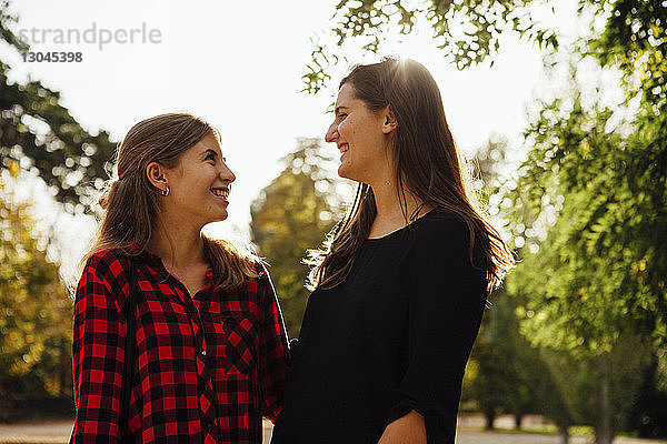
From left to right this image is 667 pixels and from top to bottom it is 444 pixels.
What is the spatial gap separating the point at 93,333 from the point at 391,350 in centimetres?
93

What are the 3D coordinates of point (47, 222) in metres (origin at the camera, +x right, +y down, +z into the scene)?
(-7.51, 0.01, 21.69)

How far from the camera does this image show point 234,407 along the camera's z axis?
280cm

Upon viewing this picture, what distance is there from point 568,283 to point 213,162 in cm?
615

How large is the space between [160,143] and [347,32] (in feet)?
5.49

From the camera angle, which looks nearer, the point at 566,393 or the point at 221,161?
the point at 221,161

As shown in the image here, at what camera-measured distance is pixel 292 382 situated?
2.77m

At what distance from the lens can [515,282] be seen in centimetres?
1844

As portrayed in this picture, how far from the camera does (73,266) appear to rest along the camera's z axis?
116 inches

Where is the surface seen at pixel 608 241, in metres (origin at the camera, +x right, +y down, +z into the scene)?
(2.19, 0.15, 6.57)

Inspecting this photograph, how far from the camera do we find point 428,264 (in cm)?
233

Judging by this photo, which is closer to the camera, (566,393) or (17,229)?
(17,229)

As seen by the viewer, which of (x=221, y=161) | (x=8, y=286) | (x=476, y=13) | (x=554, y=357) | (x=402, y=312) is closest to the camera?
(x=402, y=312)

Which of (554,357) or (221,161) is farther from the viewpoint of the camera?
(554,357)

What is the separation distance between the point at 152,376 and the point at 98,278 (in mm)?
363

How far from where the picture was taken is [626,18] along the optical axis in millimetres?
4801

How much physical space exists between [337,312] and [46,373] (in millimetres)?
29114

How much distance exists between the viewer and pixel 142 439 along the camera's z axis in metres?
2.62

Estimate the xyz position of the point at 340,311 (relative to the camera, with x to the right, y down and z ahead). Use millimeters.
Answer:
(23, 282, 2602)

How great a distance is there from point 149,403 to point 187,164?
87cm

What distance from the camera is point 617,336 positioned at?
8070 millimetres

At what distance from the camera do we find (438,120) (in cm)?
267

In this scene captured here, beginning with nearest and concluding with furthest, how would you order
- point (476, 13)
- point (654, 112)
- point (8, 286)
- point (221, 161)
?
point (221, 161) < point (476, 13) < point (654, 112) < point (8, 286)
